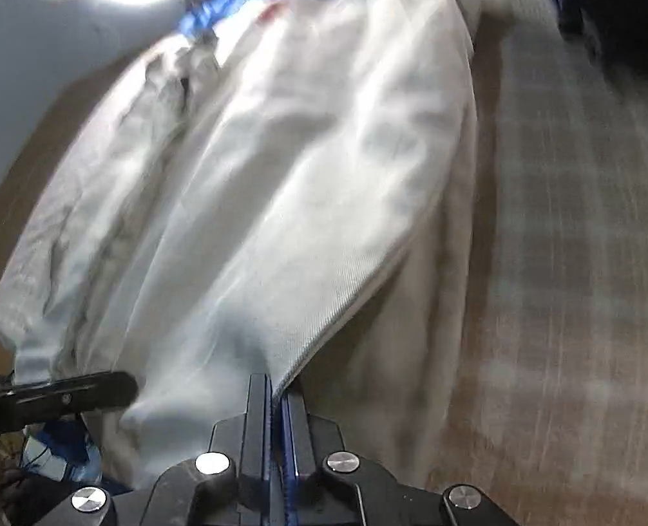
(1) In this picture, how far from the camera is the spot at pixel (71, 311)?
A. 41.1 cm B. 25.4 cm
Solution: B. 25.4 cm
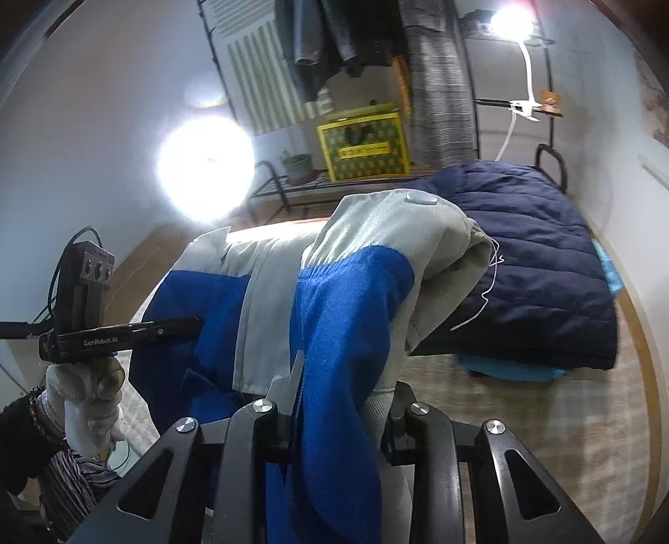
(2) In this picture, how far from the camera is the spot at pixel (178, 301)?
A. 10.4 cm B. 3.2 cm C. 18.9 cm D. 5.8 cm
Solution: C. 18.9 cm
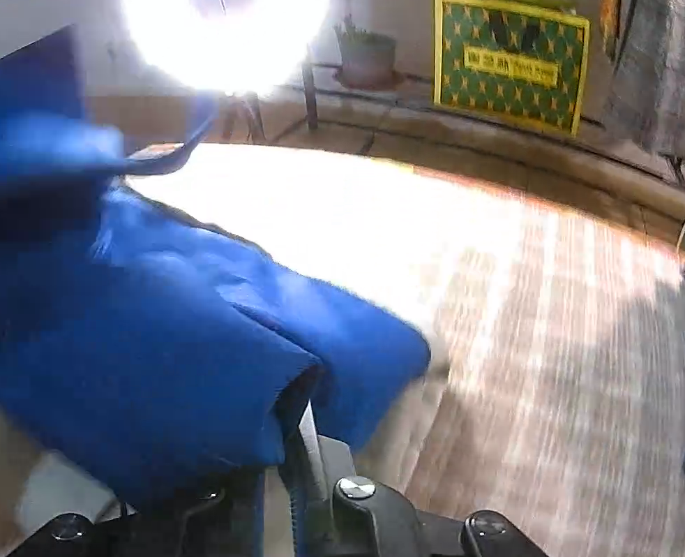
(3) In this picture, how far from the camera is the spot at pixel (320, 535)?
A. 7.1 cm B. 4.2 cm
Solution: A. 7.1 cm
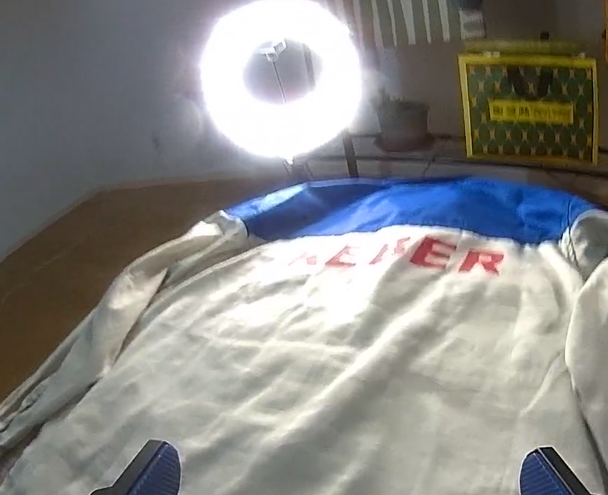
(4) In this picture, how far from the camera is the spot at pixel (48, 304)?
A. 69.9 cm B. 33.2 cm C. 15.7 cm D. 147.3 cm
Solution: D. 147.3 cm
